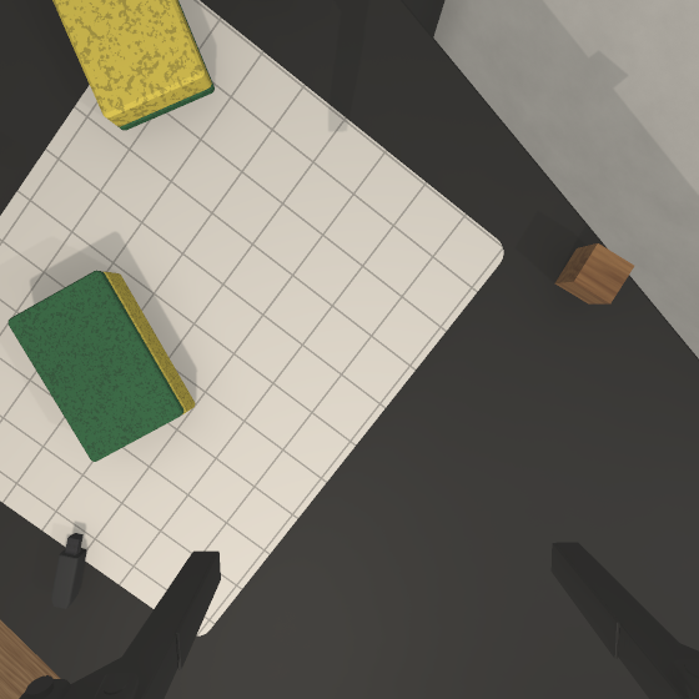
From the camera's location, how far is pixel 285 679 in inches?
13.54

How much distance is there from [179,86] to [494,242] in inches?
8.70

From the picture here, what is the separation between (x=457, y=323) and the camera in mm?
318

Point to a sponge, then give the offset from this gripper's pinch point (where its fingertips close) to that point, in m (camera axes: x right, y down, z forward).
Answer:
(101, 362), offset (-0.167, -0.058, 0.146)

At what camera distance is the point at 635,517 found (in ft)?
1.086

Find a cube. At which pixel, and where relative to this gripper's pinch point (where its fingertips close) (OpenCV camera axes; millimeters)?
(594,273), offset (140, -113, 142)

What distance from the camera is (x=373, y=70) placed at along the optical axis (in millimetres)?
302

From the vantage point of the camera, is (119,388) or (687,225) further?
(687,225)

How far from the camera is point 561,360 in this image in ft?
1.051

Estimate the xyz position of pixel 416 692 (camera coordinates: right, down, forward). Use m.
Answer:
(0.049, 0.254, 0.345)

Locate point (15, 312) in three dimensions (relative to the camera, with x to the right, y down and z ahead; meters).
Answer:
(-0.228, -0.025, 0.317)

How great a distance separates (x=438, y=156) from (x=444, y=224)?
0.145 ft

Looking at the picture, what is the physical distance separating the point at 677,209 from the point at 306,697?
632mm

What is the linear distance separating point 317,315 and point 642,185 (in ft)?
1.612

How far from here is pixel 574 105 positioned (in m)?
0.566

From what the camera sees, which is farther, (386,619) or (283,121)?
(386,619)

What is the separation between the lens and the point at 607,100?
1.699ft

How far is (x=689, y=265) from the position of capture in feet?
1.990
